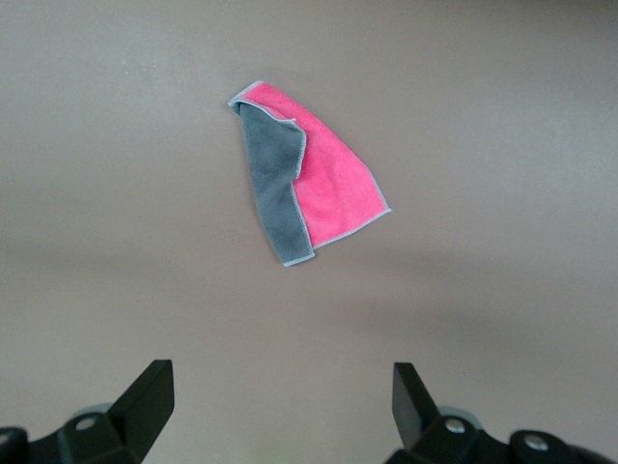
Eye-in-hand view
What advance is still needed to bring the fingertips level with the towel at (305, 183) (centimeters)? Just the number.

36.5

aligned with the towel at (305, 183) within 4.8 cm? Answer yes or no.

No

